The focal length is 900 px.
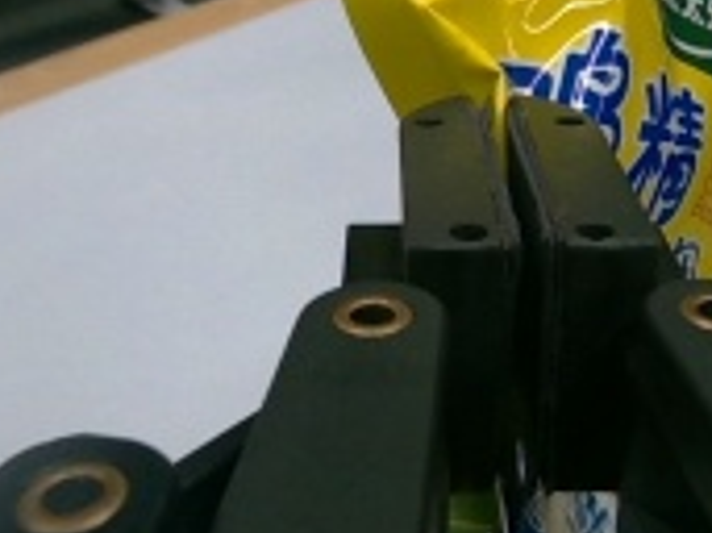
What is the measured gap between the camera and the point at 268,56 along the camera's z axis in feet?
1.722

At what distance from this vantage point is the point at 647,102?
0.121 m

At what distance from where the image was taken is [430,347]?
7.2cm

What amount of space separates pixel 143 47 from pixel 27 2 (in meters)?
1.638

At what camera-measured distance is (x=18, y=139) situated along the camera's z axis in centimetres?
46.2

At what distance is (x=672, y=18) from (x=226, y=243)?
0.937 feet

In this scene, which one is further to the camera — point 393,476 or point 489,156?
point 489,156

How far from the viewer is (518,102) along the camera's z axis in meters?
0.111

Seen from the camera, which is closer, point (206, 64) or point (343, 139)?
point (343, 139)

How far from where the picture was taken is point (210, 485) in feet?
0.236

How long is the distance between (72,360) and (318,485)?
12.01 inches

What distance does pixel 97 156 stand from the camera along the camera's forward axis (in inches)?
17.70

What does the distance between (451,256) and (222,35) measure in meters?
0.496

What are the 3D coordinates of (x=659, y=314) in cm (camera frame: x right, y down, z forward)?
(2.6, 0.4, 7.4)

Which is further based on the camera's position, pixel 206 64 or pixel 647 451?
pixel 206 64

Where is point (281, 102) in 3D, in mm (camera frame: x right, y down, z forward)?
(-39, -89, 486)

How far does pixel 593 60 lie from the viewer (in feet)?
0.383
